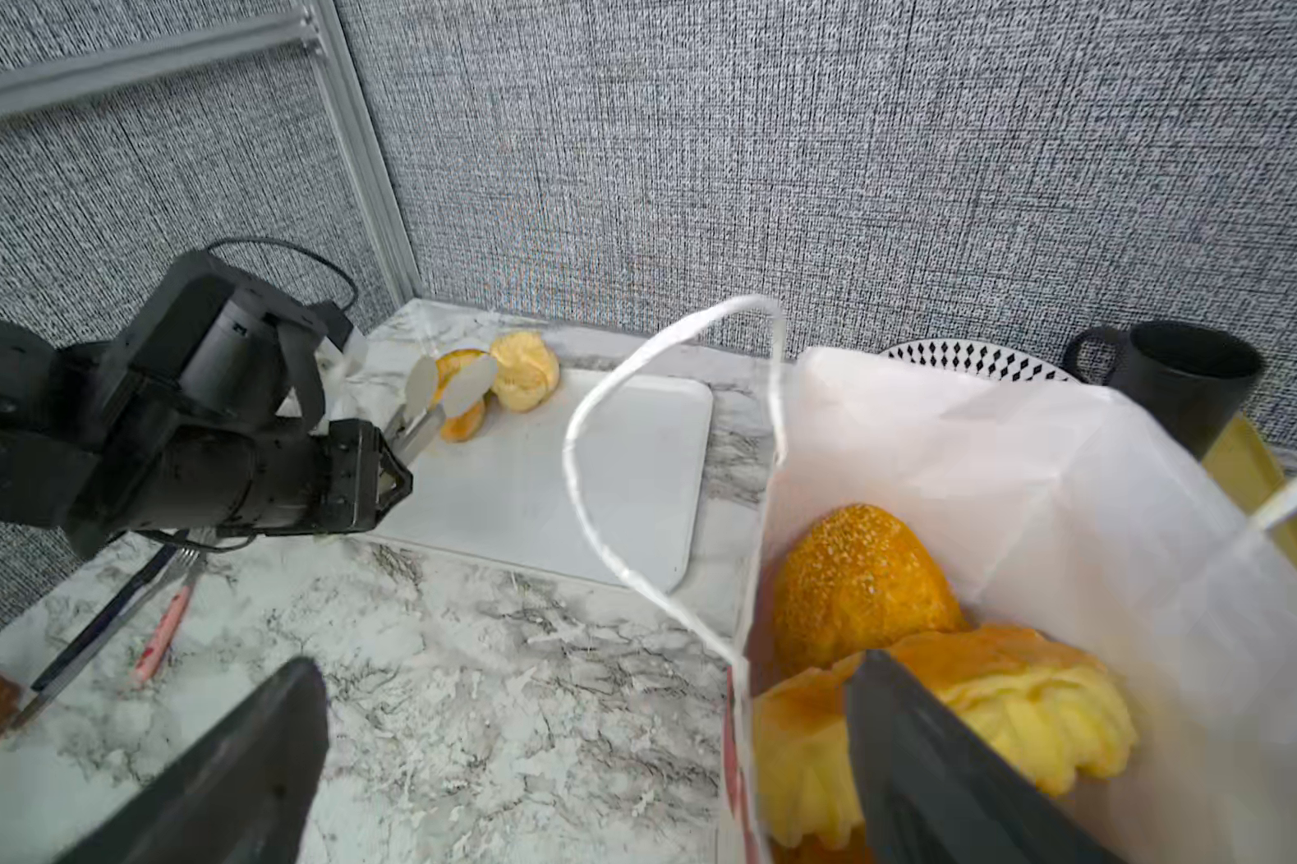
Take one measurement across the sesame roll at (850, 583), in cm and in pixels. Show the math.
Real size ~ 8.2 cm
Edges: (771, 606), (934, 559)
Apparent size = sqrt((934 - 771)**2 + (606 - 559)**2) = 170 px
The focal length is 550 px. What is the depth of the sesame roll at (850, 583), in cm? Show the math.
Distance from the camera = focal length * real size / apparent size = 550 * 8.2 / 170 = 26.5 cm
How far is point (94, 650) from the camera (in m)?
0.503
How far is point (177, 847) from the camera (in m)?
0.063
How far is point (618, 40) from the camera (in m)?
0.611
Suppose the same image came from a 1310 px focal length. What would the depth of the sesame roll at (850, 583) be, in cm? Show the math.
Distance from the camera = focal length * real size / apparent size = 1310 * 8.2 / 170 = 63.2 cm
